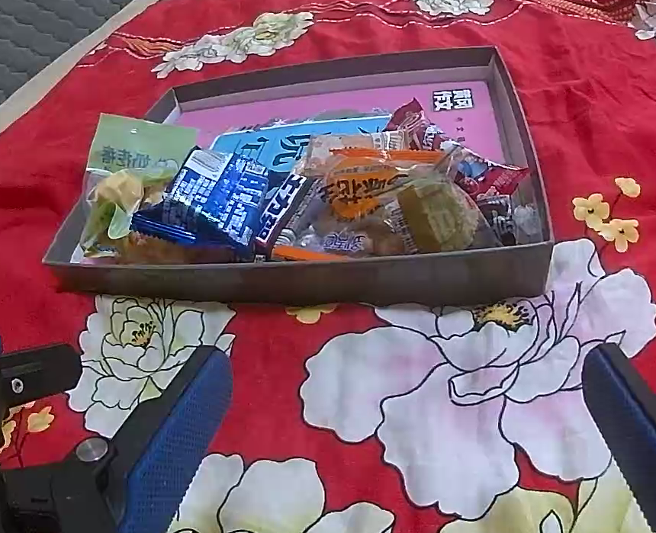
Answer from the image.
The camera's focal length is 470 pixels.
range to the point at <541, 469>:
6.0 inches
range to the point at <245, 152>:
13.7 inches
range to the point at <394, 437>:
7.2 inches
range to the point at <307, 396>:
8.1 inches
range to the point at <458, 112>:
12.8 inches
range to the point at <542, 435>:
6.4 inches
